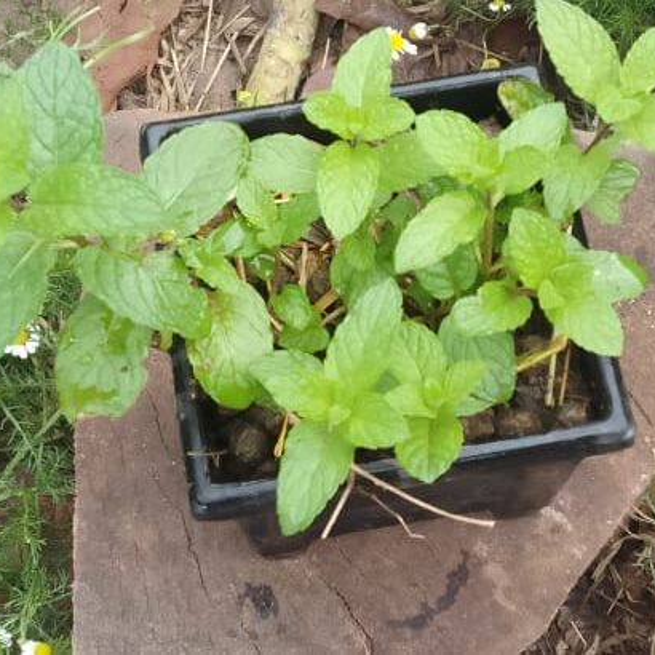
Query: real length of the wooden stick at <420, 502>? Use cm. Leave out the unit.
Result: 5.2
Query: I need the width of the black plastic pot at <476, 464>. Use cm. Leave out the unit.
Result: 15.6
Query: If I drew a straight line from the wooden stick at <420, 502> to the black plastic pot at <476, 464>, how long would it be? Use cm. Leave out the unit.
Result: 3.3
